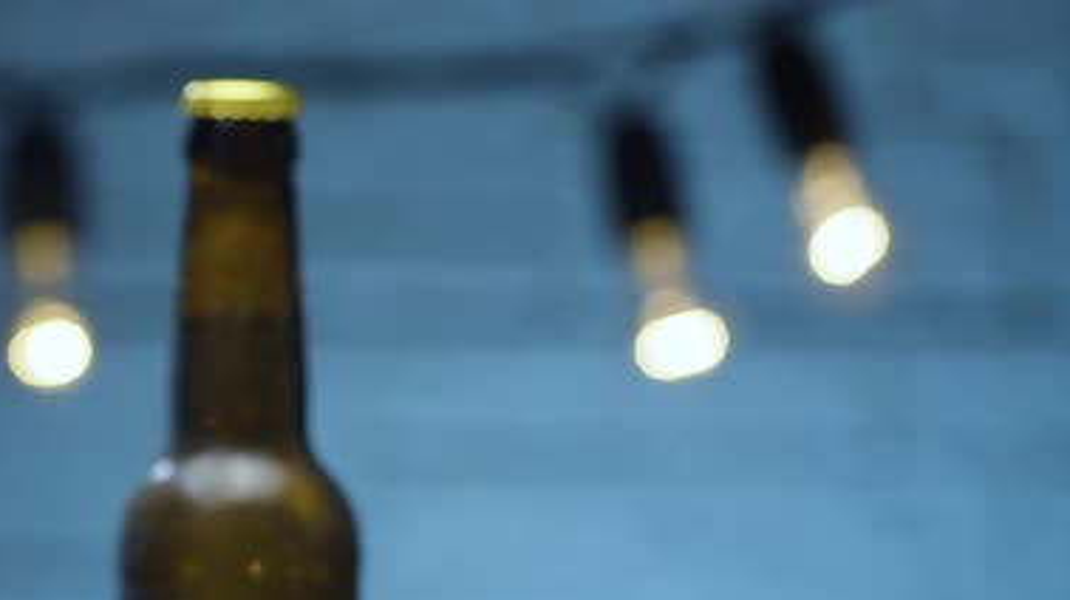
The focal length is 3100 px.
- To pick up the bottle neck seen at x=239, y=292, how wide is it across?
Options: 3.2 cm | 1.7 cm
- 3.2 cm
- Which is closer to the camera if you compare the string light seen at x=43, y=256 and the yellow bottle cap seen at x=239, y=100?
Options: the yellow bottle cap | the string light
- the yellow bottle cap
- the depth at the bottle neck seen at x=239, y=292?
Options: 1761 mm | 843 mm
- 843 mm
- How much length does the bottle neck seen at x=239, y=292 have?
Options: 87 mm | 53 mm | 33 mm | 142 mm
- 87 mm
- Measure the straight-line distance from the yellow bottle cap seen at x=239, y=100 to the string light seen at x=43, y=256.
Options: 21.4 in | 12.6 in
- 21.4 in
